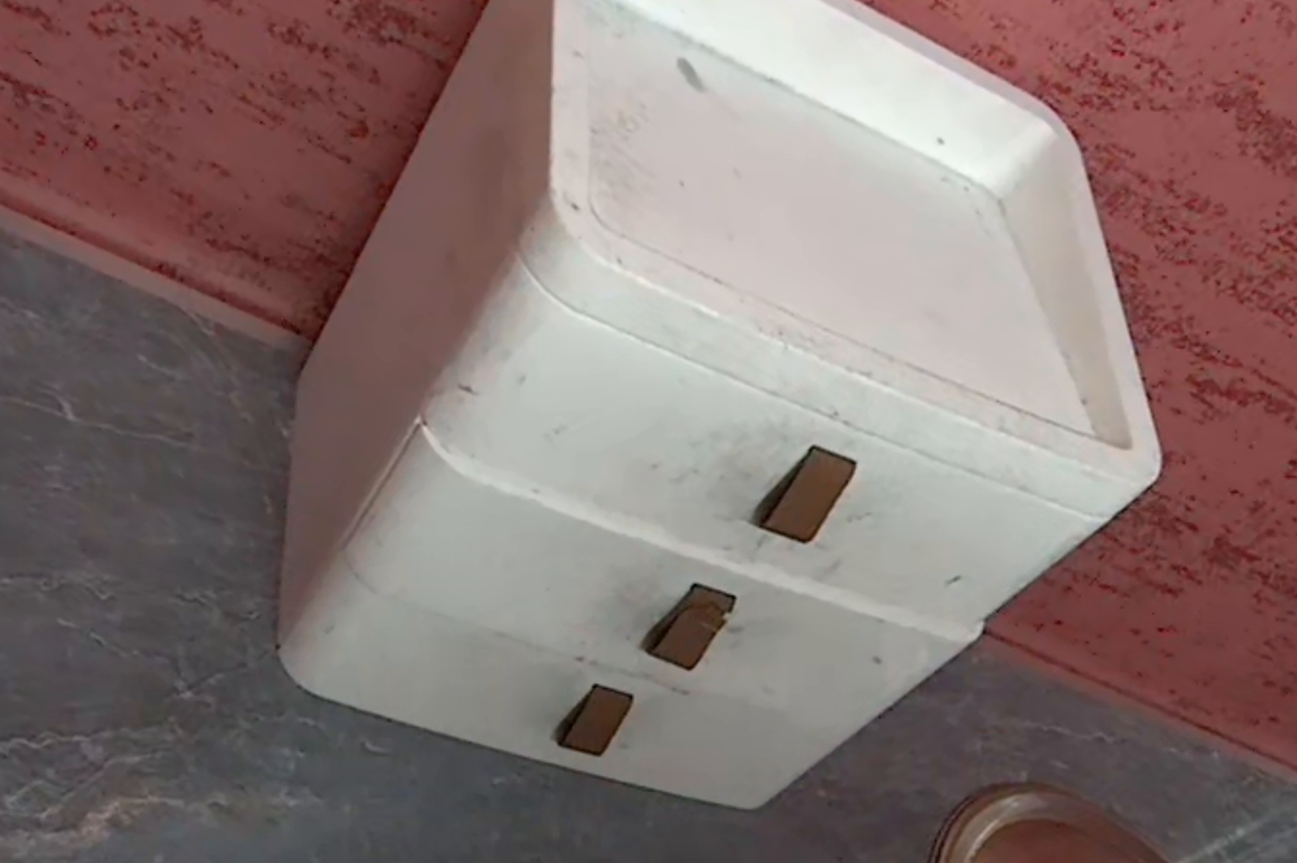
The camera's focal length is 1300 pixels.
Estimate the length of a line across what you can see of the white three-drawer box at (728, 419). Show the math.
Actual span: about 33.4 cm
Opposite edges: (553, 761), (922, 41)
Span in pixels = sqrt((922 - 553)^2 + (761 - 41)^2) = 809 px
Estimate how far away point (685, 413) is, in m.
0.45
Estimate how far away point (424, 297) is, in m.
0.51
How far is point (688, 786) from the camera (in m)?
0.63
